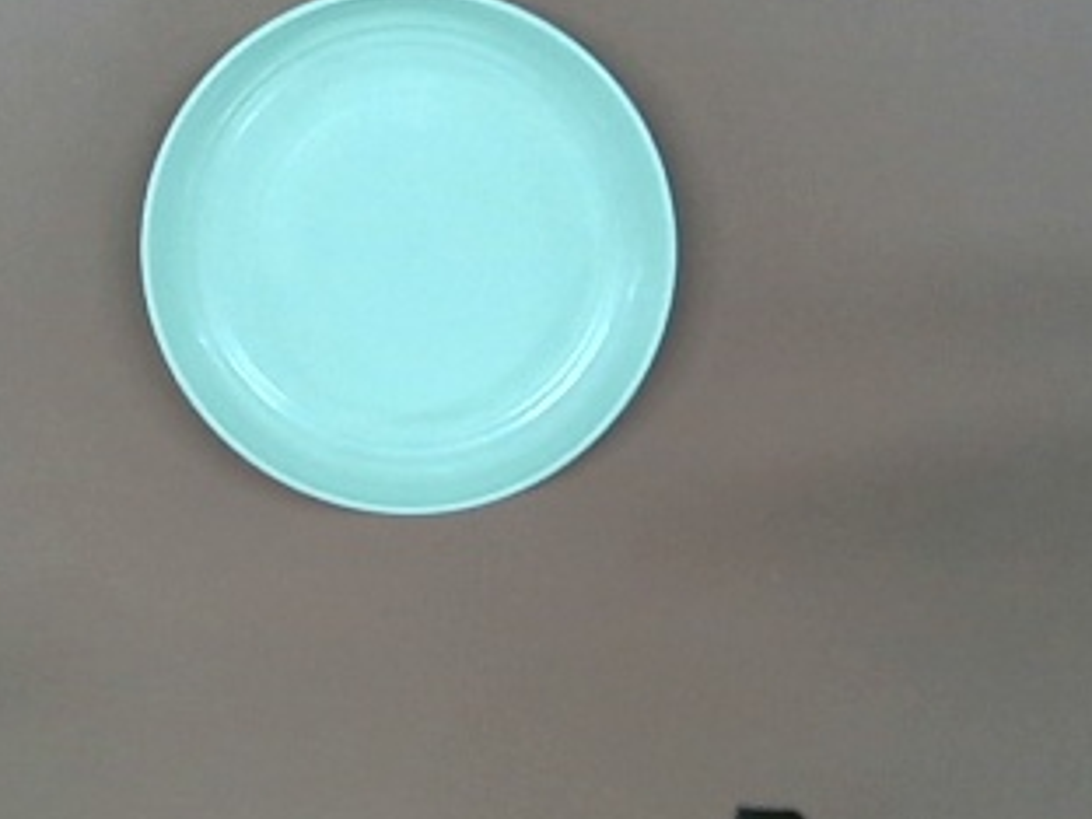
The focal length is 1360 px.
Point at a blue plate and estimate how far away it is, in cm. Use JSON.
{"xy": [407, 236], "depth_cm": 52.3}
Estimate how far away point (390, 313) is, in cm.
53.0
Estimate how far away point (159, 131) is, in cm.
51.9
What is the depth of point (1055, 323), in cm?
53.1
